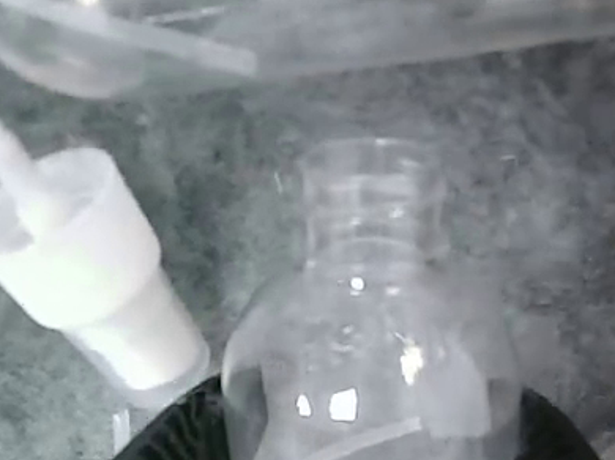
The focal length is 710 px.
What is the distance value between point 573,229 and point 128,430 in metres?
0.09

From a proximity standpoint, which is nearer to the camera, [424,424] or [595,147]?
[424,424]

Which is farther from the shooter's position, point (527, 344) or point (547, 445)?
point (527, 344)

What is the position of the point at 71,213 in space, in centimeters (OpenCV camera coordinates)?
(-3.2, -0.2, 10.1)

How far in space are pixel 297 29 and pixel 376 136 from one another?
0.071 feet

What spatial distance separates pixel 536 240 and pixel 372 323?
42 millimetres

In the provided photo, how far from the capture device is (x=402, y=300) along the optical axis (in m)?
0.11

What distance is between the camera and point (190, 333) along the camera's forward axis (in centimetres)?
12.6

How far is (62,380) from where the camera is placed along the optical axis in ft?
0.45

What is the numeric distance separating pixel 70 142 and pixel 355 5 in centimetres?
5.2

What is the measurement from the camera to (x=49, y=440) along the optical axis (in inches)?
5.51

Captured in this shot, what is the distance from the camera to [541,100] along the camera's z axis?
0.12 m

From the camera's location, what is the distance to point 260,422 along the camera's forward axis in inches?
4.32

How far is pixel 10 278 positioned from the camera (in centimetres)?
10.1

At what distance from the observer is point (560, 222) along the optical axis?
0.423 ft

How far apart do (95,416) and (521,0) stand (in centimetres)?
10.8

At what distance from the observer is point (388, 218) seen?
0.11 meters

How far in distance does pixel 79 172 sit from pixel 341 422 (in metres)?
0.05

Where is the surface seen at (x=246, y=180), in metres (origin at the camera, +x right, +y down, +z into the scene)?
(-0.010, -0.009, 0.126)

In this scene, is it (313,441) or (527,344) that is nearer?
(313,441)

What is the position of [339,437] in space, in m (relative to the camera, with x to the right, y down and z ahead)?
(0.005, 0.031, 0.105)
